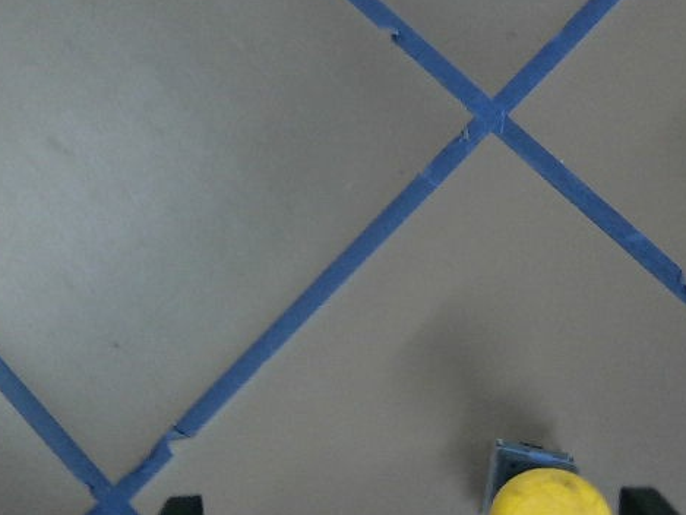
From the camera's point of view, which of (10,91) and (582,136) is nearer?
(582,136)

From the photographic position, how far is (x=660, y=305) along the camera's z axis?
0.28 m

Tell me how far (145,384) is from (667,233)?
0.783 ft

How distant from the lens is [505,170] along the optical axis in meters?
0.30

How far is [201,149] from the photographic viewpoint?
0.32m

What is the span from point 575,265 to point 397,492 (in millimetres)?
123

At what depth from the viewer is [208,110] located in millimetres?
322

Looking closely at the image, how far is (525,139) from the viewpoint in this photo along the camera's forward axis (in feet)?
0.98

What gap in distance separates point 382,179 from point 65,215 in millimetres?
152

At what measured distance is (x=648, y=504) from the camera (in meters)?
0.13

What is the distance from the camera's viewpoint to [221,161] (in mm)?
318

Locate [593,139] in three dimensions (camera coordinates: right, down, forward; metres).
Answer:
(0.109, -0.051, 0.295)

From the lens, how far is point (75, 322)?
319 millimetres

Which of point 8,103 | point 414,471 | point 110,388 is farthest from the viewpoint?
point 8,103

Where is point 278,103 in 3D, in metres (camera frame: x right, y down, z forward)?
(-0.030, -0.072, 0.318)

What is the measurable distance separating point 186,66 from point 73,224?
0.09 metres

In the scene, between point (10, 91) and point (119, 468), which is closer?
point (119, 468)

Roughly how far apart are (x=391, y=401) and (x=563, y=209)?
11.2 cm

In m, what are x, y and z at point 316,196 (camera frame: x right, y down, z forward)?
(-0.012, -0.028, 0.310)

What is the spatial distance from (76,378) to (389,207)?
16.4 cm

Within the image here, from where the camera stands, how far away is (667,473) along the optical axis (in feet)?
0.90

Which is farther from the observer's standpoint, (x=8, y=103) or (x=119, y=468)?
(x=8, y=103)

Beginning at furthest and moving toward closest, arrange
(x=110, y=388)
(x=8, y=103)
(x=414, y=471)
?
(x=8, y=103) → (x=110, y=388) → (x=414, y=471)
